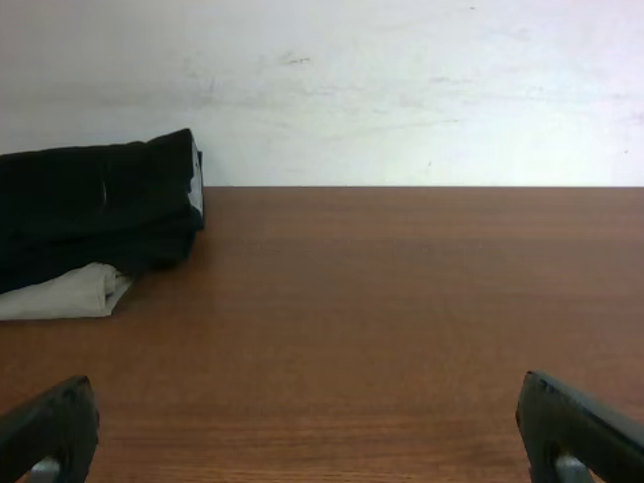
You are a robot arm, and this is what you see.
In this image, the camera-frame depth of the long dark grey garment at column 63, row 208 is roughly 44.4 cm.
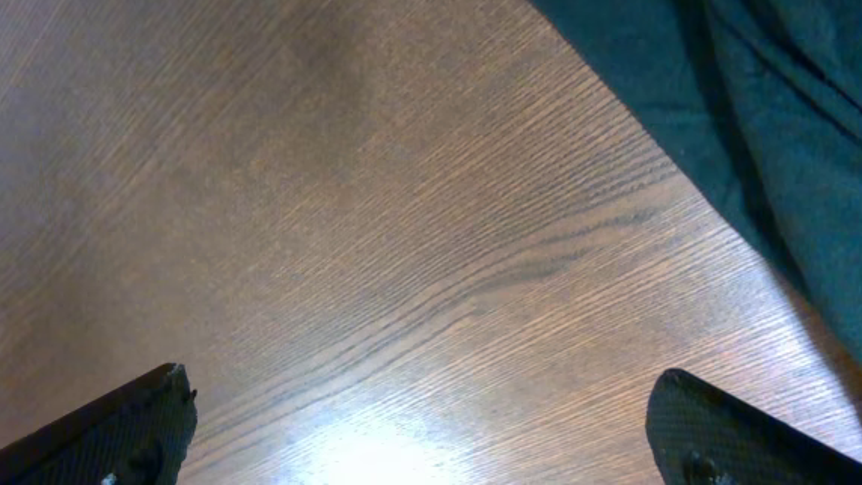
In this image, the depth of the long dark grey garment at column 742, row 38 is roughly 18.2 cm.
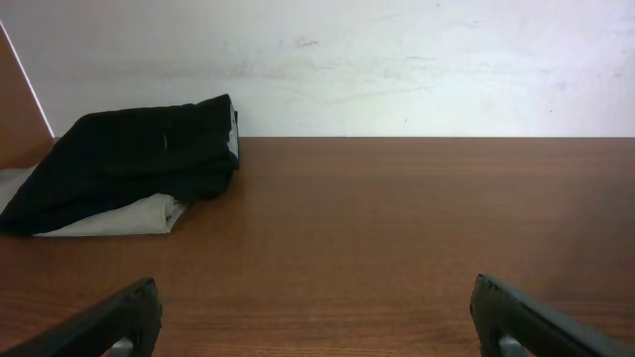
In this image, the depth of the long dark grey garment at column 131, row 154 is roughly 44.3 cm.
